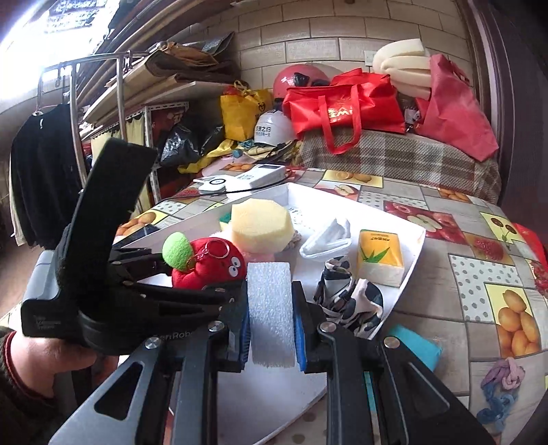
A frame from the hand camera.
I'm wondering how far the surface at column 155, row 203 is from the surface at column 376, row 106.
It comes to 1.097m.
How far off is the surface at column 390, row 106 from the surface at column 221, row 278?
Just about 0.681m.
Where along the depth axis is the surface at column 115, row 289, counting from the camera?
The camera is 0.083m from the surface at column 115, row 289.
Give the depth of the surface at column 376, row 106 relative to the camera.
I'd say 0.490m.
